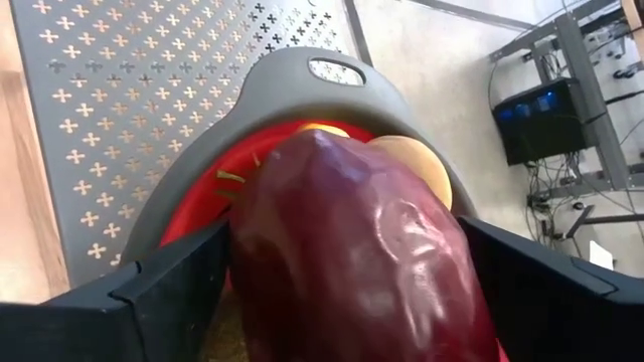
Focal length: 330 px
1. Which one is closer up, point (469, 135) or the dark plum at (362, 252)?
the dark plum at (362, 252)
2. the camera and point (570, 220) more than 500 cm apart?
no
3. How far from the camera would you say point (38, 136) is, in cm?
roughly 15.7 cm
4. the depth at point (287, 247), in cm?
roughly 8.1 cm
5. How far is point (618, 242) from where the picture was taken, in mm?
roughly 2673 mm
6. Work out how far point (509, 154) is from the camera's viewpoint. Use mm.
roughly 2263 mm
